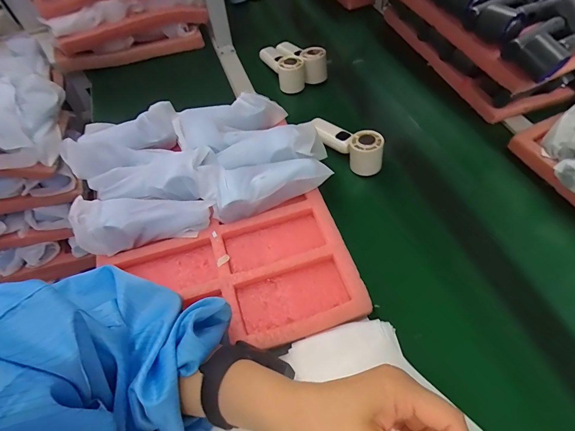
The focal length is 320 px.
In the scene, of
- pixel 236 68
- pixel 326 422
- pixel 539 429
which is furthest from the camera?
pixel 236 68

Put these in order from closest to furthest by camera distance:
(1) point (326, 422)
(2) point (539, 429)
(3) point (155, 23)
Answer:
(1) point (326, 422)
(2) point (539, 429)
(3) point (155, 23)

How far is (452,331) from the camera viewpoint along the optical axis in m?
0.485

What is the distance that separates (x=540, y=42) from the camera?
19.57 inches

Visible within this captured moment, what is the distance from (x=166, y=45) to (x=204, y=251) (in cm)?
58.9

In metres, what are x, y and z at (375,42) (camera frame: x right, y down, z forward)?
(0.255, -0.500, 0.935)

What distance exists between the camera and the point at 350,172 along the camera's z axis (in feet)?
1.930

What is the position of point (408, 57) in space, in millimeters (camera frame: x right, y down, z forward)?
(338, -441, 905)

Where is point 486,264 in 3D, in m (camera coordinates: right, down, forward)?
(0.294, 0.073, 0.480)

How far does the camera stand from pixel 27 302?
22.2cm

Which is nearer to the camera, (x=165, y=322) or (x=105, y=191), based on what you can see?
(x=165, y=322)

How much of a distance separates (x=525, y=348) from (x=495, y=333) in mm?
39

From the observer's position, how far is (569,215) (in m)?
0.517

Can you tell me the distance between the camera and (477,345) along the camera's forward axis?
1.557 ft

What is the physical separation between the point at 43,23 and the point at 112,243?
0.530m

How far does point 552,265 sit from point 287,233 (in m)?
0.481

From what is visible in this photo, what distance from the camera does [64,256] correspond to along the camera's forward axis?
2.311ft

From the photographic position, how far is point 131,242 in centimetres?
44.9

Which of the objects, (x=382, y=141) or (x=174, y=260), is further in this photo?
(x=382, y=141)

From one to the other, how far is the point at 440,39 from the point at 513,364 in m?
0.634

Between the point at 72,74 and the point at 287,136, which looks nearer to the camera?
the point at 287,136

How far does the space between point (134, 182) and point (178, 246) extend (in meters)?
0.114

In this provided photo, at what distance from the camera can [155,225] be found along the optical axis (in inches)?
17.64
